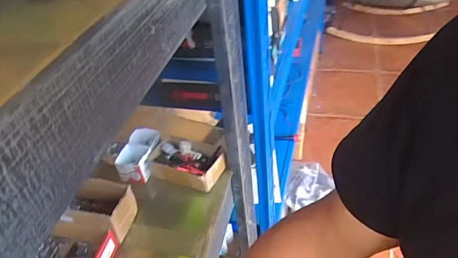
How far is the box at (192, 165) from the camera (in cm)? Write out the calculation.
Edge pixels: (149, 157), (225, 169)
Physical size ~ 14.8 cm
Size in the image = sqrt((225 - 149)**2 + (169 - 157)**2) = 77 px
Focal length ~ 380 px
Distance = focal length * physical size / size in the image = 380 * 14.8 / 77 = 73.0 cm
